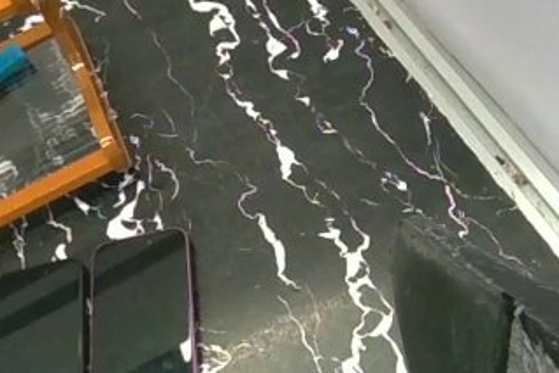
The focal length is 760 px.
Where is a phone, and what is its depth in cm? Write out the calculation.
Position in the image: (142, 323)
Edges: (91, 344), (195, 344)
Apparent size = 195 − 91 = 104 px
Actual size ≈ 7.0 cm
Depth = focal length × actual size ÷ apparent size = 760 × 7.0 ÷ 104 = 51.2 cm
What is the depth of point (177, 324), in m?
0.492
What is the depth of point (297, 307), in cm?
47.9
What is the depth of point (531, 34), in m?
0.445
